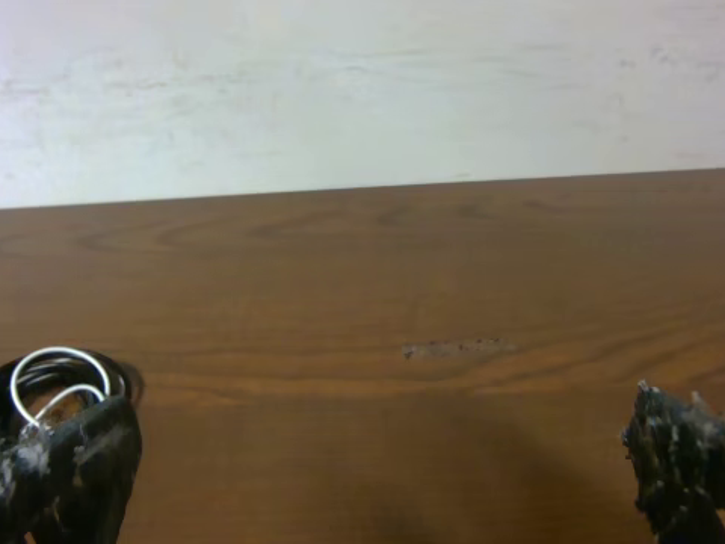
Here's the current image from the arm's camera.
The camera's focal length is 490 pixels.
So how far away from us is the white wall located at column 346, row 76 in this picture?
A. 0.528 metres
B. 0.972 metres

A

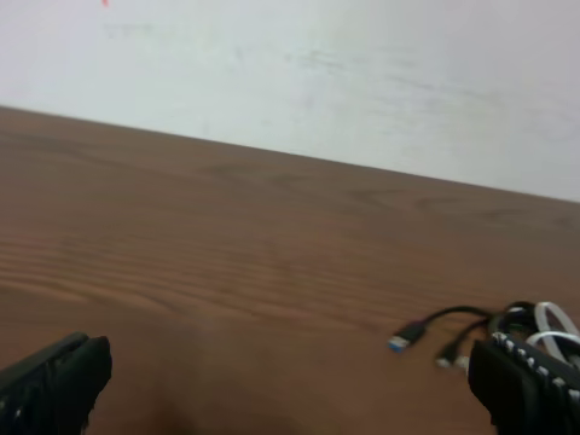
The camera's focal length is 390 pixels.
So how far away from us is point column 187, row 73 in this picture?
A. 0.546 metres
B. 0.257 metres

A

